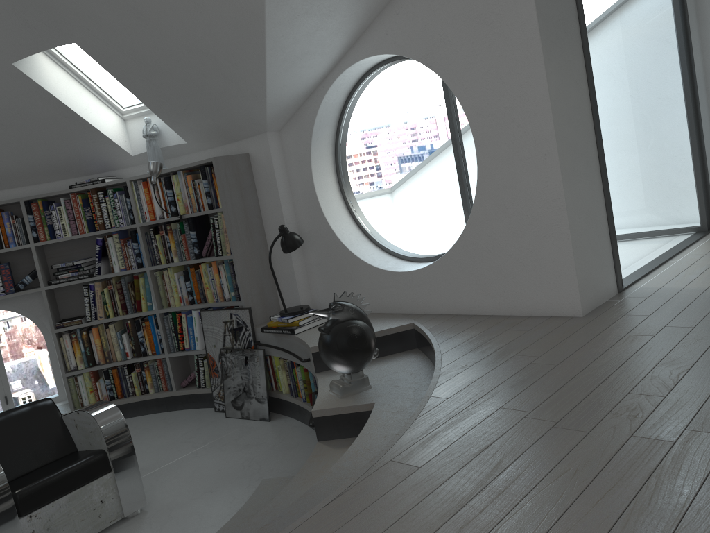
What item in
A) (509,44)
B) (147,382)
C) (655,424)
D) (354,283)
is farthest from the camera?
(147,382)

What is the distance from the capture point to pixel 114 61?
424 centimetres

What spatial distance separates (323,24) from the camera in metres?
3.76

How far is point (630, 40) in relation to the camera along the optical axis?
24705mm

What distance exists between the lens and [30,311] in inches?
217

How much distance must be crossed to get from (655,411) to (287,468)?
2.39 meters

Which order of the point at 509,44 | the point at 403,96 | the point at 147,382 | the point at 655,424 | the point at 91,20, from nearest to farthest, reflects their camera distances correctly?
the point at 655,424 < the point at 509,44 < the point at 91,20 < the point at 147,382 < the point at 403,96

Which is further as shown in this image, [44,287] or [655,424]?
[44,287]

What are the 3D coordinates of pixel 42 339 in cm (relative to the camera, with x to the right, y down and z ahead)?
(-1450, 425, 2853)

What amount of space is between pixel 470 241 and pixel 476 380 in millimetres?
1276

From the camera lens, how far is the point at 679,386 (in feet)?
7.48

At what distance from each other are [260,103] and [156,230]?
1.68 meters

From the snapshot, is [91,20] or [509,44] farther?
[91,20]

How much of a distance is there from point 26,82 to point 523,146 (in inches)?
140

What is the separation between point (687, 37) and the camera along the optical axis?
5142 mm

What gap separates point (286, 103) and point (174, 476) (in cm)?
268

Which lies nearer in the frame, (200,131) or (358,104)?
(200,131)

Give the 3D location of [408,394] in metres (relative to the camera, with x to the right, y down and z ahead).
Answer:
(0.28, 0.77, 3.23)

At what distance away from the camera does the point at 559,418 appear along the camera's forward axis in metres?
2.20

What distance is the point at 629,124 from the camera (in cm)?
2521

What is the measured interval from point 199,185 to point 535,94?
2.76 metres

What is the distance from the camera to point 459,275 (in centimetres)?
395

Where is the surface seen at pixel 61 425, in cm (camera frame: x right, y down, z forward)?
(-178, 107, 374)
